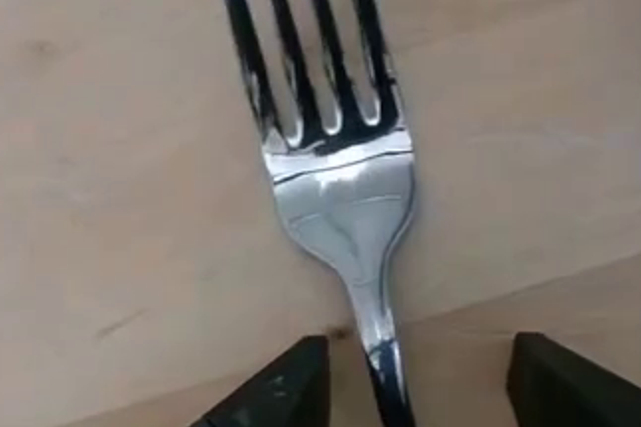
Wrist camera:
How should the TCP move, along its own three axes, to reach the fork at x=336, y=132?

left by 0.5 in, up by 1.5 in, forward by 0.5 in

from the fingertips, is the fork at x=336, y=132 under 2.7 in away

yes

